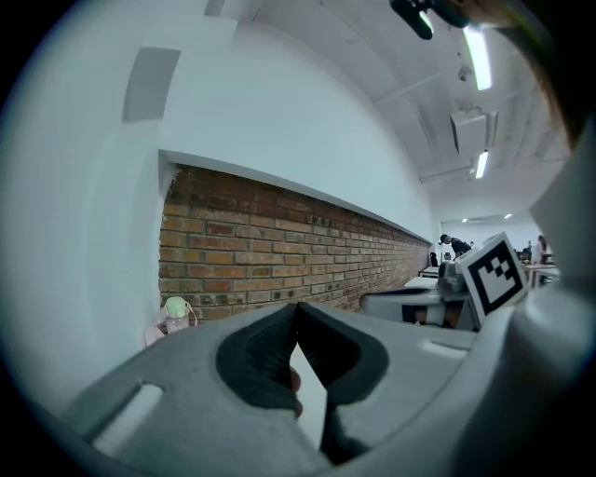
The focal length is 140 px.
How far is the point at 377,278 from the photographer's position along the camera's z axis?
125.6 cm

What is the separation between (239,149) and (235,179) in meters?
0.161

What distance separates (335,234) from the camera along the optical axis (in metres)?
0.921

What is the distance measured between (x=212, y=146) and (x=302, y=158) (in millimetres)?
381

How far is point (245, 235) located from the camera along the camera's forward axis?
0.598 m

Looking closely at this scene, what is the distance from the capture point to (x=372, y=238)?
1219 mm

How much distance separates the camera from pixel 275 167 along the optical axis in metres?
0.523

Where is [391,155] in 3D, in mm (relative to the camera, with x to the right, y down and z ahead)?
(1192, -1048, 1448)

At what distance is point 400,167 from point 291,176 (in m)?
2.015

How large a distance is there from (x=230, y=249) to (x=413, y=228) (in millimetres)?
2412

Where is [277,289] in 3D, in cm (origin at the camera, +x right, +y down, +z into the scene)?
(-9.9, 25.9, 67.1)

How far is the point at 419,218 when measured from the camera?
84.87 inches

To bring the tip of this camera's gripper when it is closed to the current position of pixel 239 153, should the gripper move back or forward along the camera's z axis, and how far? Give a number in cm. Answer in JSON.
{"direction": "forward", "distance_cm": 33.3}

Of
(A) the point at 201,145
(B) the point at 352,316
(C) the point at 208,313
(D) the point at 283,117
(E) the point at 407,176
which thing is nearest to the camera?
(B) the point at 352,316

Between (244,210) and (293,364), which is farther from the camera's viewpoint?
(244,210)

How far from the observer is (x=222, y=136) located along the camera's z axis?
40.3cm

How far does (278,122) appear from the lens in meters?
0.539

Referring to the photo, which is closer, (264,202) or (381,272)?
(264,202)

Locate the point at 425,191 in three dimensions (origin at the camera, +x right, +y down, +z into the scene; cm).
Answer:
(373.4, -134.8, 319.3)

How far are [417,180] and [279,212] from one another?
356.7 centimetres

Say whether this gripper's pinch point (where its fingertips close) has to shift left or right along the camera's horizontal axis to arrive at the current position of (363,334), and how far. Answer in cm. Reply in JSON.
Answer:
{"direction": "right", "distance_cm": 2.5}

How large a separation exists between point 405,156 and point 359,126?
1811 mm

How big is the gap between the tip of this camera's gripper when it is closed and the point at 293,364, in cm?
45.9

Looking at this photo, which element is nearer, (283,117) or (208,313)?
(208,313)

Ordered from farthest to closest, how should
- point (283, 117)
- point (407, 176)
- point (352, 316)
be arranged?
1. point (407, 176)
2. point (283, 117)
3. point (352, 316)

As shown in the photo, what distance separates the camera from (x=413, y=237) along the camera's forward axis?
87.91 inches

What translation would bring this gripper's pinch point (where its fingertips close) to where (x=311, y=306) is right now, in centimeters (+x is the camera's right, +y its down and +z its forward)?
(0.2, -0.2, -1.2)
